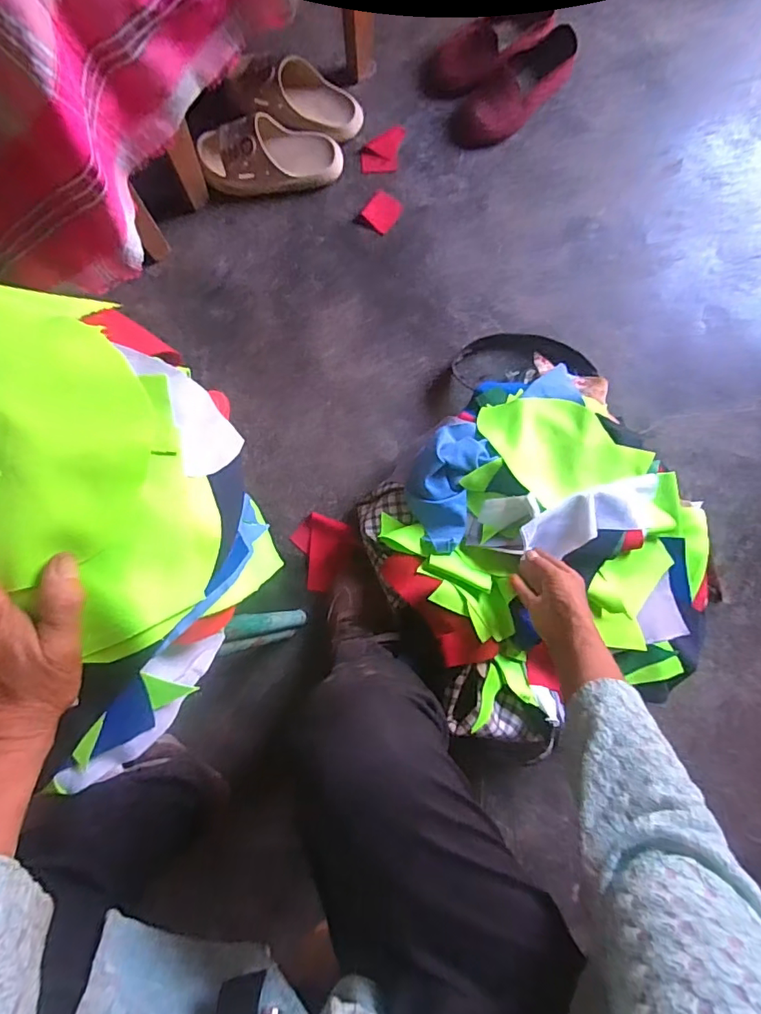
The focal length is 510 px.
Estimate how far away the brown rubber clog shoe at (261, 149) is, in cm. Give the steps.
Opposite edges: (199, 162), (340, 147)
Physical size parallel to the image plane ≈ 21.3 cm
Size in the image = sqrt((340 - 199)^2 + (162 - 147)^2) = 142 px
Depth = focal length * physical size / size in the image = 510 * 21.3 / 142 = 76.5 cm
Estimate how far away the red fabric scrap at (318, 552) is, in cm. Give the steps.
Opposite edges: (320, 514), (320, 593)
Physical size parallel to the image plane ≈ 11.6 cm
Size in the image = 593 - 514 = 79 px
Depth = focal length * physical size / size in the image = 510 * 11.6 / 79 = 74.9 cm
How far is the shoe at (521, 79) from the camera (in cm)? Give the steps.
Opposite edges: (455, 144), (577, 40)
Physical size parallel to the image plane ≈ 24.6 cm
Size in the image = sqrt((577 - 455)^2 + (144 - 40)^2) = 160 px
Depth = focal length * physical size / size in the image = 510 * 24.6 / 160 = 78.4 cm
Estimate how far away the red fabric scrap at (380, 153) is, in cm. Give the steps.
Opposite edges: (390, 128), (389, 173)
Physical size parallel to the image plane ≈ 7.1 cm
Size in the image = sqrt((390 - 389)^2 + (173 - 128)^2) = 45 px
Depth = focal length * physical size / size in the image = 510 * 7.1 / 45 = 80.5 cm
